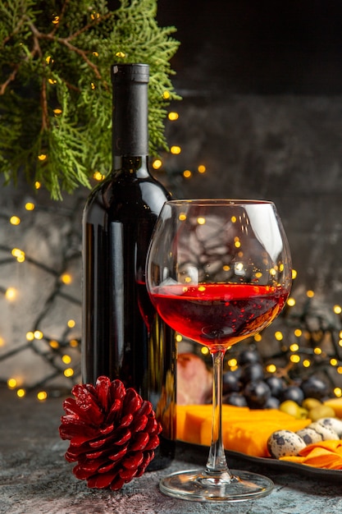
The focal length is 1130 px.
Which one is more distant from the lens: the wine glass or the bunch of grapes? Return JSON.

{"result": "bunch of grapes"}

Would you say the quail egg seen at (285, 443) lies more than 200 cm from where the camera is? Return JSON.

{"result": false}

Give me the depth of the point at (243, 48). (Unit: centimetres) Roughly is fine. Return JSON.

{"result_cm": 123}

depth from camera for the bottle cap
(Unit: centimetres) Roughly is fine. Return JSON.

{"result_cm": 87}

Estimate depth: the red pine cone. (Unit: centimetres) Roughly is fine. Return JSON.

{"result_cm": 81}

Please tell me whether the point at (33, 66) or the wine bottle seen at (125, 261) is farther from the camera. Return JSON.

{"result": "point at (33, 66)"}

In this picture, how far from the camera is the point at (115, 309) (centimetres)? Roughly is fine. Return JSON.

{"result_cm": 87}

